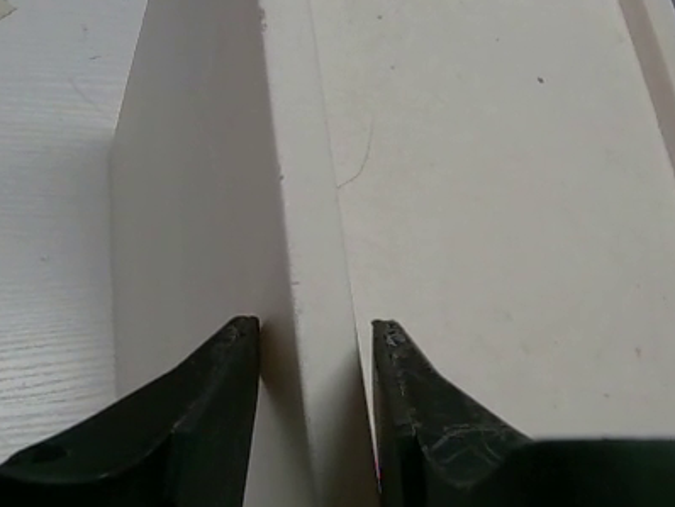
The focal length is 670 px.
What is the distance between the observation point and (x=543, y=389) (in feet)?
0.648

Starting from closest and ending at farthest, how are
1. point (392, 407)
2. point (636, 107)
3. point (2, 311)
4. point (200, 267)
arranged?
1. point (392, 407)
2. point (200, 267)
3. point (636, 107)
4. point (2, 311)

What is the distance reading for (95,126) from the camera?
0.425 meters

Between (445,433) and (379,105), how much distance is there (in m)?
0.140

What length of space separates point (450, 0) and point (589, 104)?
0.065 meters

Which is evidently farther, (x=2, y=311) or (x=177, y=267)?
(x=2, y=311)

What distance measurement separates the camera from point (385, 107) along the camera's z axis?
207 millimetres

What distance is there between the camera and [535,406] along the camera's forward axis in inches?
7.65

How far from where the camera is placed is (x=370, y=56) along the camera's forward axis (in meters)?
0.212

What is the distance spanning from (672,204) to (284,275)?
7.08 inches

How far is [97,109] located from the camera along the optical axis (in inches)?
16.90

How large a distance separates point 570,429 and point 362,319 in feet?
0.244

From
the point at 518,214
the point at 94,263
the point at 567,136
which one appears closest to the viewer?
the point at 518,214

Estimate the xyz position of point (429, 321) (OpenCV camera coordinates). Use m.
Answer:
(0.026, 0.019, 0.188)

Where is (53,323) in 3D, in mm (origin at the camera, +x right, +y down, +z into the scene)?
(-161, 39, 377)

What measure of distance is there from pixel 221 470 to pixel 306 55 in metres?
0.098

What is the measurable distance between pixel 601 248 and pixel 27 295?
305 millimetres

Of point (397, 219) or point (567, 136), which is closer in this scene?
point (397, 219)

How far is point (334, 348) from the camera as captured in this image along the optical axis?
5.29 inches

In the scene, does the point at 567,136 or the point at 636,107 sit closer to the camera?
the point at 567,136

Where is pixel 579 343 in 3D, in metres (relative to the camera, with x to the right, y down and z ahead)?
(0.076, 0.028, 0.209)

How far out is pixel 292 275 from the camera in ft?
0.446

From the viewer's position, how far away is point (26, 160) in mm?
400
